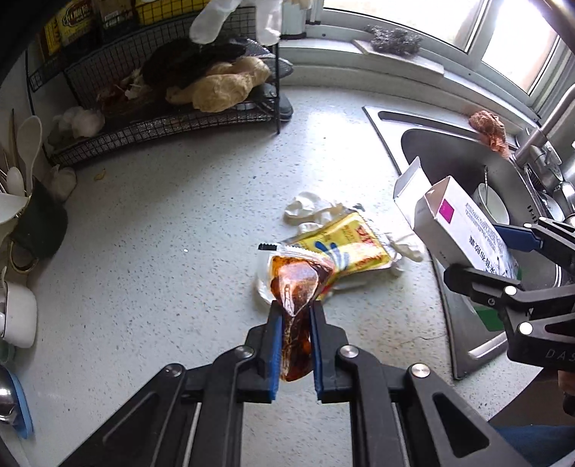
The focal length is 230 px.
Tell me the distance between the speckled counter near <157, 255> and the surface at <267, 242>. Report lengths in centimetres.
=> 11.4 centimetres
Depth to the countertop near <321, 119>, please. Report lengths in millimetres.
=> 306 millimetres
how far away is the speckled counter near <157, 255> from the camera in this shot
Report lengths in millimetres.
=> 208 millimetres
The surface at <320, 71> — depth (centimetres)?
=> 31.7 centimetres
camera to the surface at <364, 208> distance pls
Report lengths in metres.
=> 0.237 metres
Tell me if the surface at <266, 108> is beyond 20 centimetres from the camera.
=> yes
